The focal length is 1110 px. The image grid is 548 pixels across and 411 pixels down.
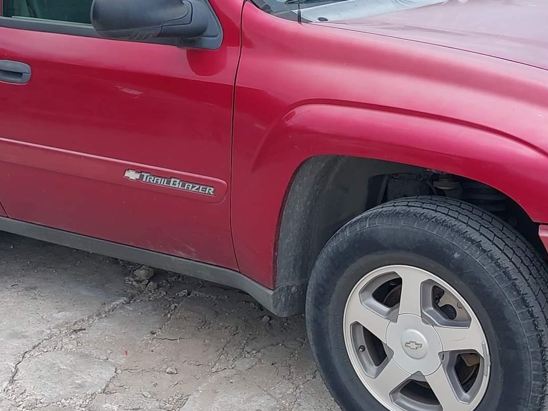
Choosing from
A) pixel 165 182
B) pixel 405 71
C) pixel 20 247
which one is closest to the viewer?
pixel 405 71

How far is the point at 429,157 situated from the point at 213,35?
90 centimetres

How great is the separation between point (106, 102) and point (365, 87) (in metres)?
1.05

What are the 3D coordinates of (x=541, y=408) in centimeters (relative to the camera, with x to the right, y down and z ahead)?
(72, 55, 307)

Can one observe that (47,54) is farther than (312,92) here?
Yes

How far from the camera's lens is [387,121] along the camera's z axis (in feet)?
10.3

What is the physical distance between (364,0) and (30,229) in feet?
5.39

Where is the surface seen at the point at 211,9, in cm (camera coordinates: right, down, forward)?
(-20, -64, 358)

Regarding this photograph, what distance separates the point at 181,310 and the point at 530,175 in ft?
6.83

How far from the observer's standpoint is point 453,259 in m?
3.06

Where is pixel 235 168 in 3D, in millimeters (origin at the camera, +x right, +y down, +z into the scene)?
(-124, -119, 3554)

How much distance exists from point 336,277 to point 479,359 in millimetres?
483

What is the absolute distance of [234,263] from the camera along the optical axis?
3.72 metres

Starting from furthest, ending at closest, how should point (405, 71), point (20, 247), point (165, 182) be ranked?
point (20, 247) → point (165, 182) → point (405, 71)

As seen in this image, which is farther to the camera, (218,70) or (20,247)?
(20,247)

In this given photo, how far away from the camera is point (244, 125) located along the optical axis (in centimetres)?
349

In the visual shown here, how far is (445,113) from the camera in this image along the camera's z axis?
9.99ft

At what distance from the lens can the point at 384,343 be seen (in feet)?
10.9

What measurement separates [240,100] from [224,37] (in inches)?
8.9

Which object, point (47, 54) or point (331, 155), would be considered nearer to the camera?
point (331, 155)

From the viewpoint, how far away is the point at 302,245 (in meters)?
3.59

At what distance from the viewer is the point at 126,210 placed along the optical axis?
155 inches

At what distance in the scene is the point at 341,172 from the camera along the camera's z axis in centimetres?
355
